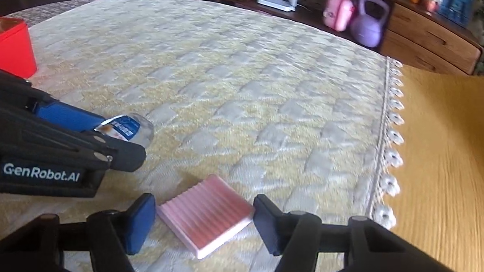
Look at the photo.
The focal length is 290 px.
What's the minimum gripper opening that fits around the pink ribbed block (mm)?
37 mm, roughly.
I want to know how far the yellow mat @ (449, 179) is from the red bin @ (7, 49). I need it in mm.
Looks like 446 mm.
what is distance of the yellow mat to the camera
I need it in mm.
It's 191 mm away.
